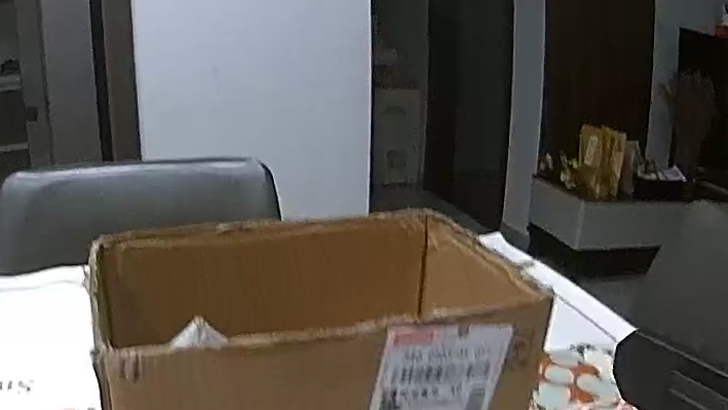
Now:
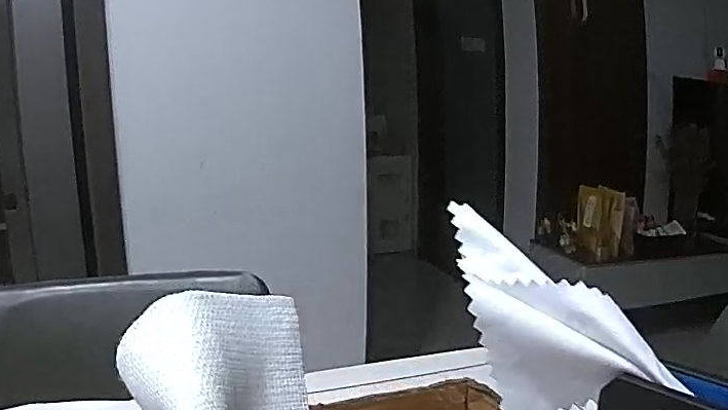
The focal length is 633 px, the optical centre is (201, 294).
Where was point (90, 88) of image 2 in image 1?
[112, 7]
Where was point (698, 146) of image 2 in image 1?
[701, 96]
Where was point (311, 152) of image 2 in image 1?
[319, 72]
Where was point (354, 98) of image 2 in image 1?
[361, 23]
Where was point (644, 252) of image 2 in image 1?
[643, 193]
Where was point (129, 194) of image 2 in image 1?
[146, 106]
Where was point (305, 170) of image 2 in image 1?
[313, 88]
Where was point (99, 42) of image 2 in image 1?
out of view
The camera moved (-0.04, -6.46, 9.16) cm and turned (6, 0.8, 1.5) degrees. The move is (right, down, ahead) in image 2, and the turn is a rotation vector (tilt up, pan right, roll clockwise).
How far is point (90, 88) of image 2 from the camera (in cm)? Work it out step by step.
Match in image 1: (112, 7)
Lens distortion: too large to triangulate
Depth ≈ 134.4 cm
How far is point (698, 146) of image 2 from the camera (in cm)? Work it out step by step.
Match in image 1: (701, 96)
Lens distortion: too large to triangulate
Depth ≈ 204.5 cm
